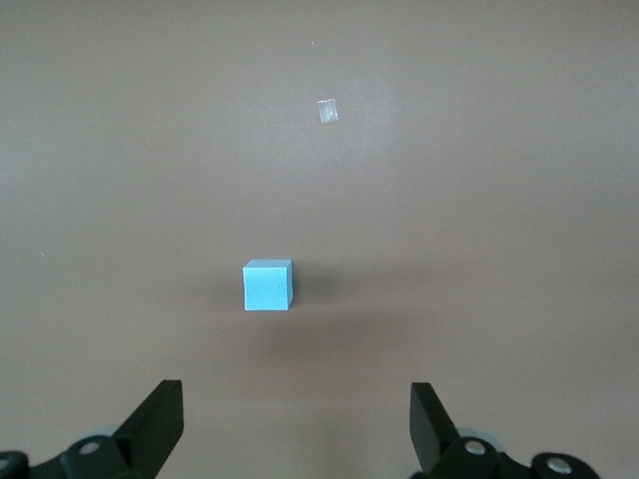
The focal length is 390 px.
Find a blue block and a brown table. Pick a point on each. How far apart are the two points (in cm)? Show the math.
Blue block: at (268, 285), depth ≈ 53.4 cm
Brown table: at (519, 200), depth ≈ 55.6 cm
Offset in the image plane ≈ 38.0 cm
Depth offset = 55.6 - 53.4 = 2.2 cm
Total distance = sqrt(offset in the image plane^2 + depth offset^2) = sqrt(38.0^2 + 2.2^2) = 38.1 cm
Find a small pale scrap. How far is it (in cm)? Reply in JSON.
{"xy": [326, 112], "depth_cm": 53.9}
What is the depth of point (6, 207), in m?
0.568
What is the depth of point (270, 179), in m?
0.556
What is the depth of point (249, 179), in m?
0.557
